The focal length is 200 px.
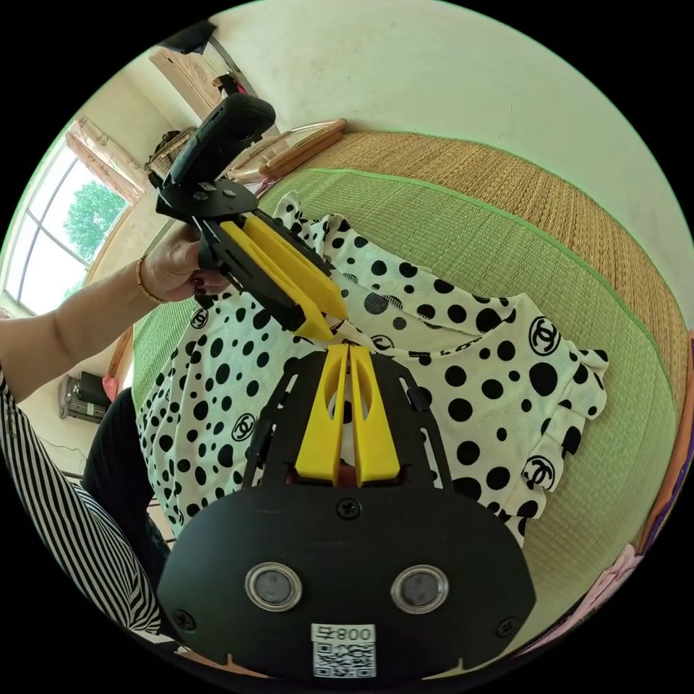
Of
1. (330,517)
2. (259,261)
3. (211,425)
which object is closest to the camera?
(330,517)

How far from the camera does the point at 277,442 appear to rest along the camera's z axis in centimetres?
6.6

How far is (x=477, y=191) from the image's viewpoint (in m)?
0.198

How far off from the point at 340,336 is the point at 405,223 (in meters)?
0.170

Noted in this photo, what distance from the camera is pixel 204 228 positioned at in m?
0.102

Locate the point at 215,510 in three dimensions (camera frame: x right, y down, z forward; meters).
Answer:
(-0.038, 0.045, 0.040)

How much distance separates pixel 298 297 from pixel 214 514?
111mm

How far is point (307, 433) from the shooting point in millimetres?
70

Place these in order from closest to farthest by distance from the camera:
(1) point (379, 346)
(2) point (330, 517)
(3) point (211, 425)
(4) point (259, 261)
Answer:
(2) point (330, 517) → (4) point (259, 261) → (1) point (379, 346) → (3) point (211, 425)

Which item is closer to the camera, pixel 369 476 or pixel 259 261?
pixel 369 476

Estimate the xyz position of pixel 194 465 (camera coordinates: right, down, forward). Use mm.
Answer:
(-191, 140, 185)

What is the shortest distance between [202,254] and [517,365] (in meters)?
0.249

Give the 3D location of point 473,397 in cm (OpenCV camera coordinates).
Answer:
(9.5, 3.3, 13.4)

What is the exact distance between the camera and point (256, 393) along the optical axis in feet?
0.657

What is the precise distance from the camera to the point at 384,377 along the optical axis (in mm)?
95

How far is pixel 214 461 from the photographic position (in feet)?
0.591

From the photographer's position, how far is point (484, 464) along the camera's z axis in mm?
115

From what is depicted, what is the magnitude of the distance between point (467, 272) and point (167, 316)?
540 mm

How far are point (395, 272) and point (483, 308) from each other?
0.301ft

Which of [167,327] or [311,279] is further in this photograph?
[167,327]

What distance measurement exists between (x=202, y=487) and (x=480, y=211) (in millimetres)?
487

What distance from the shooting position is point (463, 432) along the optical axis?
128 mm

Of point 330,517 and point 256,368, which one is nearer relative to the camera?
point 330,517
